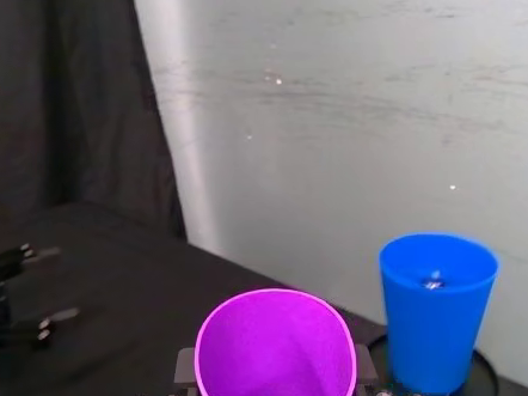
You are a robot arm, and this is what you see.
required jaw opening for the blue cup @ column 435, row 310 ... 5 cm
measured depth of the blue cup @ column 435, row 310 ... 24 cm
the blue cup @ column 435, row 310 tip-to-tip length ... 9 cm
